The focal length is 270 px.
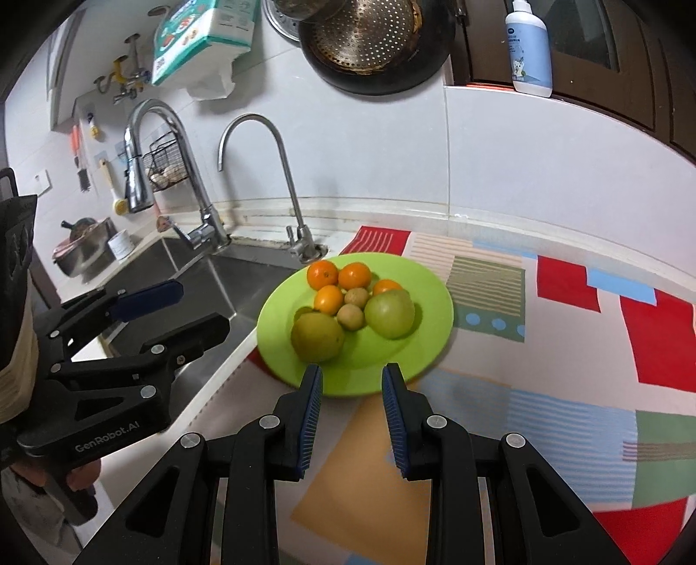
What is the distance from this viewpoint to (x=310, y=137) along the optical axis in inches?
15.99

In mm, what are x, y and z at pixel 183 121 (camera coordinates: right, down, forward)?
(-443, -471, 485)

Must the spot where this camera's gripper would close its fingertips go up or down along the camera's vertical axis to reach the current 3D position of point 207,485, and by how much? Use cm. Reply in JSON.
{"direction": "down", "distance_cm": 1.9}

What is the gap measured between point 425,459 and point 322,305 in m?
0.240

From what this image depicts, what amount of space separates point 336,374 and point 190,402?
17.4 cm

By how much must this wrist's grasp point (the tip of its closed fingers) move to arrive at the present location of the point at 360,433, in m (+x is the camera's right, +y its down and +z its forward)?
(0.006, 0.076, 0.075)

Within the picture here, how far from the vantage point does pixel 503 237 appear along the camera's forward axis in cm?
35.0

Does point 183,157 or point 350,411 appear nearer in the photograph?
point 350,411

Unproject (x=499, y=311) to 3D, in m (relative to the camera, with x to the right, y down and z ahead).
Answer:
(0.174, 0.014, 0.282)

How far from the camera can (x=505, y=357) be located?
0.768 ft

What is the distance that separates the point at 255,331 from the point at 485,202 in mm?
372

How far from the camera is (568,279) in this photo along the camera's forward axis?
0.287 m

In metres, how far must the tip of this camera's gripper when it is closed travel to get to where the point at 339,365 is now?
0.128

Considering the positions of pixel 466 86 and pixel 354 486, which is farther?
pixel 466 86

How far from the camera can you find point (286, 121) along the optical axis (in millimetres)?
398

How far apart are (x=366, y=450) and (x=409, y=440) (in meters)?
0.143

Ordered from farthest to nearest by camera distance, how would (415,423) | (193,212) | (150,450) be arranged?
1. (193,212)
2. (150,450)
3. (415,423)

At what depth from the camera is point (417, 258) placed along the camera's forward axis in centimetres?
38.2

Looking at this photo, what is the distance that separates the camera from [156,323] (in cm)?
40.3

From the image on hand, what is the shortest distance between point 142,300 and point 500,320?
1.103ft

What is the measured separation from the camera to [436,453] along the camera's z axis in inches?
2.68

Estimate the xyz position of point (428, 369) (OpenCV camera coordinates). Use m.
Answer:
(0.073, 0.067, 0.243)

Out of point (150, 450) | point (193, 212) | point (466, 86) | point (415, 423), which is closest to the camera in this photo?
point (415, 423)

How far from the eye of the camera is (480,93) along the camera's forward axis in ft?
0.796

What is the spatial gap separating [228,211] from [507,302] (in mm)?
651

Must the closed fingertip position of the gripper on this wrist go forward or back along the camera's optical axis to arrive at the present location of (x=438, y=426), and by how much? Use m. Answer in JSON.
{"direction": "back", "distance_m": 0.054}

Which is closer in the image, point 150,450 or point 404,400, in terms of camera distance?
point 404,400
